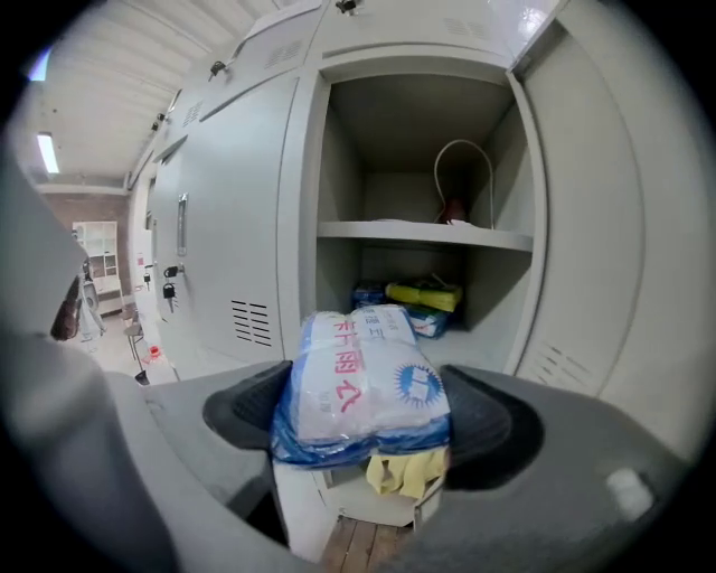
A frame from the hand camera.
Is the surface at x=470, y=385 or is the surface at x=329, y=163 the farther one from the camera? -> The surface at x=329, y=163.
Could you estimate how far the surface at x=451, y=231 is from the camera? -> 18.3 cm.
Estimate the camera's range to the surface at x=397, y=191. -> 51.7 cm.
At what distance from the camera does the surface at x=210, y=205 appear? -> 18.8 cm.
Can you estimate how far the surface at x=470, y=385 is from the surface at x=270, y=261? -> 21.4 cm.
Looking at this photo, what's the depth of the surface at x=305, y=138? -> 15.1 cm.
